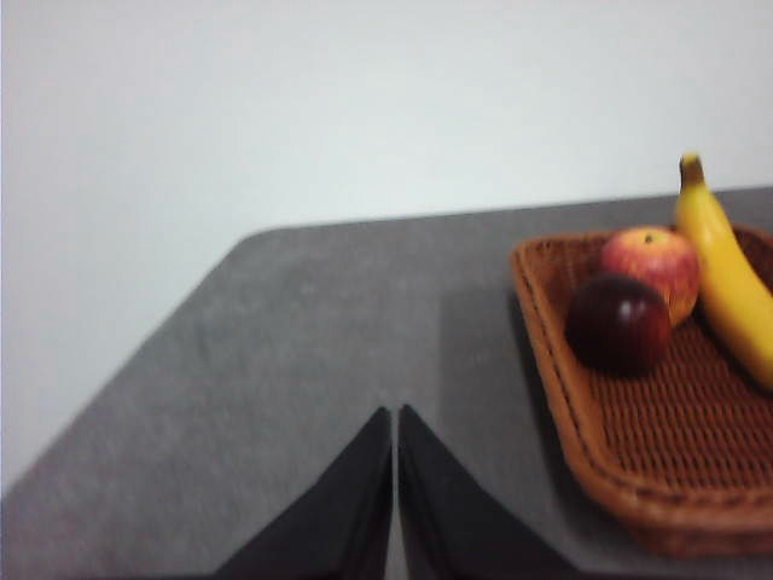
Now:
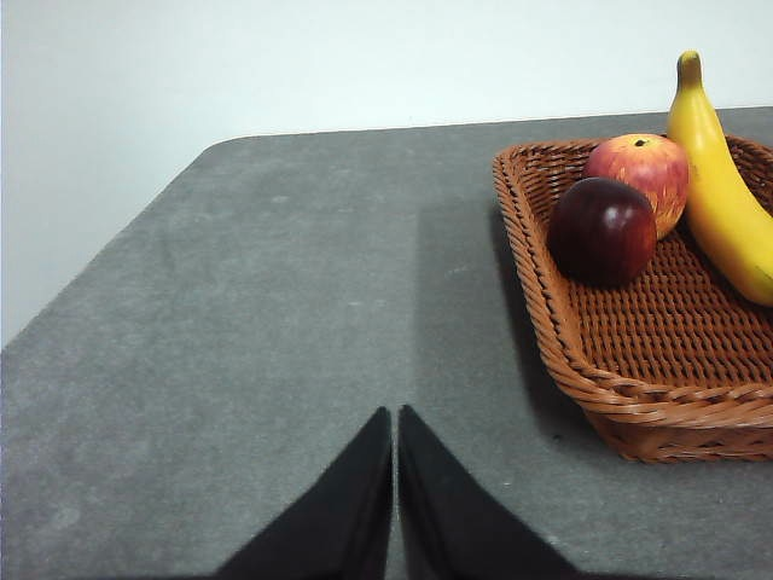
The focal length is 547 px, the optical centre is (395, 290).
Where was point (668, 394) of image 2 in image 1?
[688, 498]
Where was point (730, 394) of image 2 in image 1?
[748, 497]
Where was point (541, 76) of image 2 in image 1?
[553, 165]
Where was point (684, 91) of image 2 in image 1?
[687, 189]
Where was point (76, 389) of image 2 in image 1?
[119, 485]
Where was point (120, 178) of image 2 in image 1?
[157, 268]
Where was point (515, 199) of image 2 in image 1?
[532, 295]
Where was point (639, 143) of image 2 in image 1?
[648, 239]
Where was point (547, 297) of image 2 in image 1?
[567, 396]
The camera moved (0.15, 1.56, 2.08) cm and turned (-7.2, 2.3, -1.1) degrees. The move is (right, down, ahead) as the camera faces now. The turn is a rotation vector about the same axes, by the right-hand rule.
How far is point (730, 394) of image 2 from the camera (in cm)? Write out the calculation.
In image 1: (748, 497)
Lens distortion: small
Without the rotation = (748, 497) rotated by (7.2, -2.3, 1.1) degrees = (702, 424)
Shift in y = 424 − 394 = 30 px
Pixels from centre = 424 − 290 = 134 px
Depth = (focal length × move down − pixels from centre × move ahead) ÷ shift = (547 × 1.56 − 134 × 2.08) ÷ 30 = (853.32 − 278.72) ÷ 30 = 574.6 ÷ 30 = 19.2 cm
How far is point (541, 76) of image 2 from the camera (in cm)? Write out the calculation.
In image 1: (553, 165)
Lens distortion: small
Without the rotation = (553, 165) rotated by (7.2, -2.3, 1.1) degrees = (538, 95)
Shift in y = 95 − 76 = 19 px
Pixels from centre = 95 − 290 = -195 px
Depth = (focal length × move down − pixels from centre × move ahead) ÷ shift = (547 × 1.56 − (-195) × 2.08) ÷ 19 = (853.32 − (-405.6)) ÷ 19 = 1258.92 ÷ 19 = 66.3 cm
